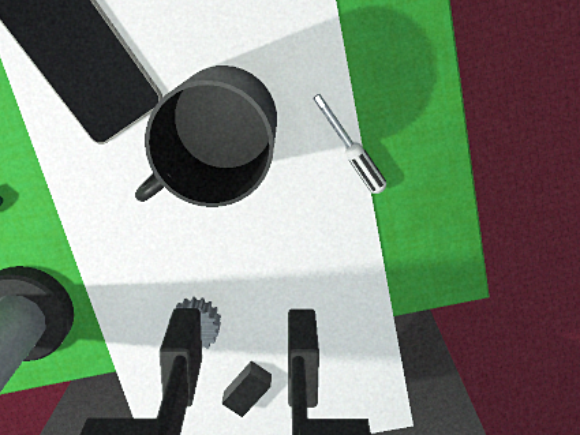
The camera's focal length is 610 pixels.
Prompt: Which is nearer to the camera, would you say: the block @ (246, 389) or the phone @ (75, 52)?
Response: the phone

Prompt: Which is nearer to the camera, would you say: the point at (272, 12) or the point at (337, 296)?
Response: the point at (272, 12)

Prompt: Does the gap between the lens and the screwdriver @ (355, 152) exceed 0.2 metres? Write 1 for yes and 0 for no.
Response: 1

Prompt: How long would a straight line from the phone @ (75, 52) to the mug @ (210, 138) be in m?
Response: about 0.126 metres

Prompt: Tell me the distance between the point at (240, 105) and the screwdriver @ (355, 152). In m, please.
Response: about 0.103 metres

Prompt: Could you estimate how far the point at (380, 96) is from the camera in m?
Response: about 0.510 metres

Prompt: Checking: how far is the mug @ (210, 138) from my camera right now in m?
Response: about 0.516 metres

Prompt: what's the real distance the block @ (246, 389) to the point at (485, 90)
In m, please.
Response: about 0.771 metres

